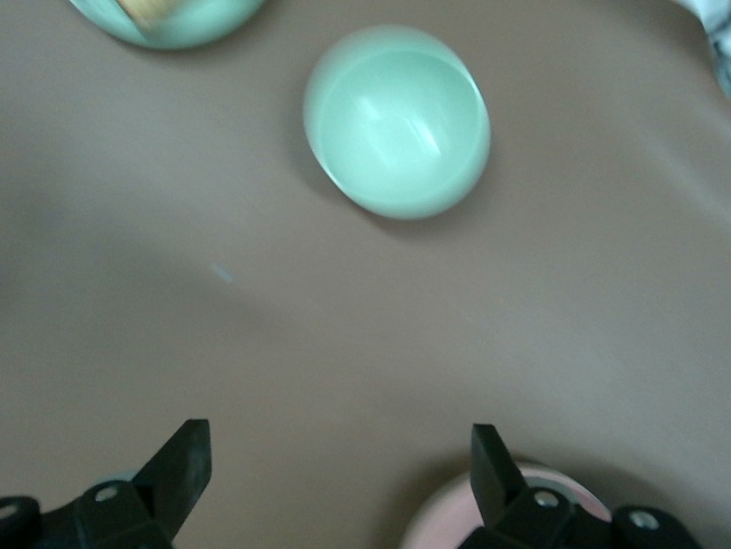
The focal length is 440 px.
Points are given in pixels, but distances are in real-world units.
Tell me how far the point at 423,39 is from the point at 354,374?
0.972 feet

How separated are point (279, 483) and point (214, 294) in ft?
0.554

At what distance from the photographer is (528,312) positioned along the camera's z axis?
15.13 inches

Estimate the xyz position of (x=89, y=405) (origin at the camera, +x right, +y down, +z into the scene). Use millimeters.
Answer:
(-235, 106, 369)

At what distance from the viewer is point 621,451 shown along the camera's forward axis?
0.384m

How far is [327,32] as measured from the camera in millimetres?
385

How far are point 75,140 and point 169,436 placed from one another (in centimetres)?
26.4

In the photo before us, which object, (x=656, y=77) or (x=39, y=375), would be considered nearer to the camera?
(x=39, y=375)

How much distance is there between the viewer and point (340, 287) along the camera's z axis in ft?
1.245

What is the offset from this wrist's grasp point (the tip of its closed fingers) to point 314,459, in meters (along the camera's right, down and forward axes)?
(-0.036, 0.090, 0.210)

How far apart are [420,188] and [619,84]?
210 mm

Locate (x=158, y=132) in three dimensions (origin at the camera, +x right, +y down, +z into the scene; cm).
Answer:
(-18.1, -12.6, 37.8)

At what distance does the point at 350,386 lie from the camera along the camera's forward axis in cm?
37.7

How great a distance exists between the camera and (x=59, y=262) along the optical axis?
14.61 inches

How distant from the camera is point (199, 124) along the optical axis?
0.379 metres

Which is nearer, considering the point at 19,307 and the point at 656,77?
the point at 19,307

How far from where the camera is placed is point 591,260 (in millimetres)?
387

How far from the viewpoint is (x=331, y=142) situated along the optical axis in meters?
0.351

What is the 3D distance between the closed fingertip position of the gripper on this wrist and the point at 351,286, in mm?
223

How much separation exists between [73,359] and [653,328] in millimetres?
501

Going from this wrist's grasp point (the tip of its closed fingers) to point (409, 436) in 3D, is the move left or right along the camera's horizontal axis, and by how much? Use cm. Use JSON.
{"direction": "right", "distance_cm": 4.5}

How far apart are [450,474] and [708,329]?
0.261 metres

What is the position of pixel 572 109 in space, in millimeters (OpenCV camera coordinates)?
(181, -151, 390)

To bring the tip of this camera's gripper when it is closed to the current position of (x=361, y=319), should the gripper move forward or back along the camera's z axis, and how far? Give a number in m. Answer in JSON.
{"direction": "forward", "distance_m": 0.215}
